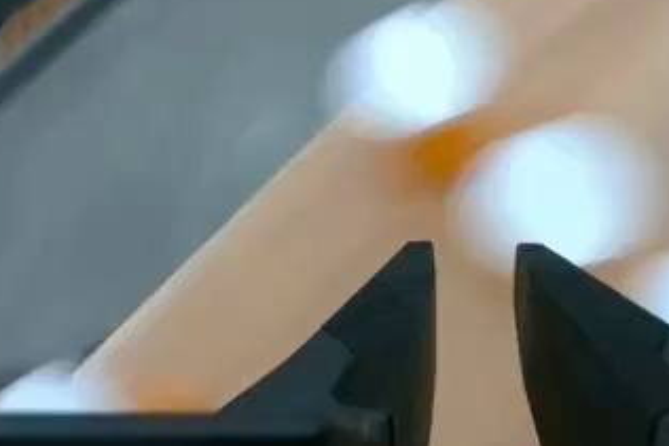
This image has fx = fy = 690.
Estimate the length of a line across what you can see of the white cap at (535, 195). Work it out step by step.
Actual size ≈ 7.8 cm
Endpoints: (456, 203), (656, 183)
Size in pixels = √((656 - 456)² + (203 - 183)²) = 201 px
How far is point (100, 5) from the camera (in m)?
1.618
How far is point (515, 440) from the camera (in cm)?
24.0
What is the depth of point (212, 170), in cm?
140.1
